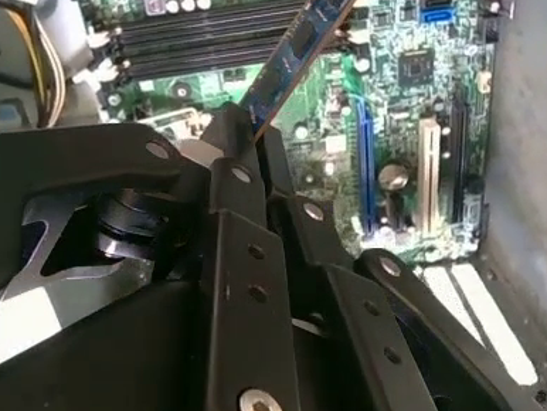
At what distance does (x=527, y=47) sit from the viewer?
1.023 feet

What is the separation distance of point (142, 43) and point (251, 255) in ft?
0.86

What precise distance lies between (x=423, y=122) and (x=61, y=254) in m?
0.30

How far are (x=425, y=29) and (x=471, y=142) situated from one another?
0.09 meters

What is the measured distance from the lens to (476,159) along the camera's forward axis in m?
0.39

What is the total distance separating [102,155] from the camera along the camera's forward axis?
0.10 m

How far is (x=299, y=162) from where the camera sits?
0.38 metres

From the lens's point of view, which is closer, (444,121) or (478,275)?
(444,121)

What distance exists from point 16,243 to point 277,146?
0.09m

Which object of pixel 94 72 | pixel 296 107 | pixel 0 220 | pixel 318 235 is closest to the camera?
pixel 0 220

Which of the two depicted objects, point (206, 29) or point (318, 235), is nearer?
point (318, 235)

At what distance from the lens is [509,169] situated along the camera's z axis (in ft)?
1.20

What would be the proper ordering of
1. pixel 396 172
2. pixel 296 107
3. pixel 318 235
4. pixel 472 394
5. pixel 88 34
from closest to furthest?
pixel 472 394, pixel 318 235, pixel 88 34, pixel 296 107, pixel 396 172

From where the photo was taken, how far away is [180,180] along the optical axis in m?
0.11

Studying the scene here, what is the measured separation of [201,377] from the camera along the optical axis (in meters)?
0.07

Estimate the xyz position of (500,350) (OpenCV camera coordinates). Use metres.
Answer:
(0.139, 0.089, 0.366)

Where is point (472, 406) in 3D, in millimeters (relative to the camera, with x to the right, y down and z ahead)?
(31, 32, 95)

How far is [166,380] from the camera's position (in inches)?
2.80

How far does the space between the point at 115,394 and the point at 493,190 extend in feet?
1.21

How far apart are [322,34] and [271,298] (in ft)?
0.26

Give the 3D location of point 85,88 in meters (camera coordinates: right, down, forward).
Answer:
(-0.121, -0.075, 0.348)

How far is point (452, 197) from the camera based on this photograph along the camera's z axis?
39.9 centimetres
